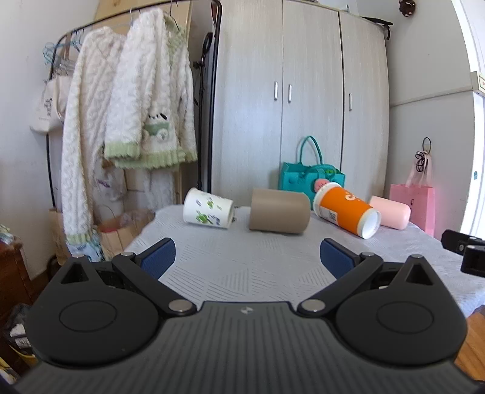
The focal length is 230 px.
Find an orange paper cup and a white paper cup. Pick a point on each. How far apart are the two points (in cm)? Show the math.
Orange paper cup: pixel (334, 204), depth ≈ 43.2 cm
White paper cup: pixel (204, 208), depth ≈ 38.9 cm
Gap across the image ≈ 25.0 cm
Depth gap = 43.2 − 38.9 = 4.3 cm
Distance = √(gap across the image² + depth gap²) = √(25.0² + 4.3²) = 25.4 cm
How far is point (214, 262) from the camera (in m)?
0.29
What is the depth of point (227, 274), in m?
0.27
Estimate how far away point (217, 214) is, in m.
0.39
